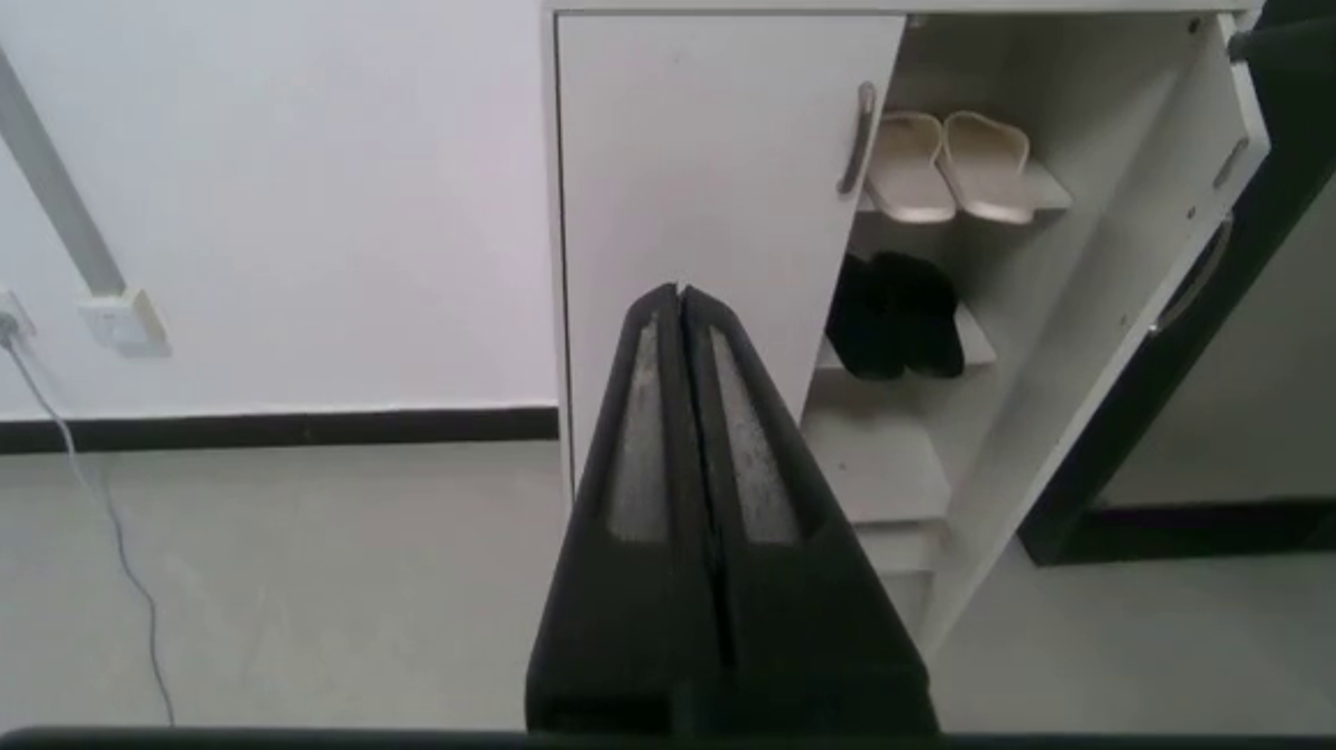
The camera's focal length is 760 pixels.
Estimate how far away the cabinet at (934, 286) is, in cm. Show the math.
Real size ≈ 53.5 cm
Edge pixels: (557, 286), (1175, 286)
Apparent size = 1175 − 557 = 618 px
Depth = focal length × real size / apparent size = 760 × 53.5 / 618 = 65.8 cm
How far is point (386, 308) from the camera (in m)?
1.070
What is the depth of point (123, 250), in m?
0.975
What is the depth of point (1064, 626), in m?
1.082
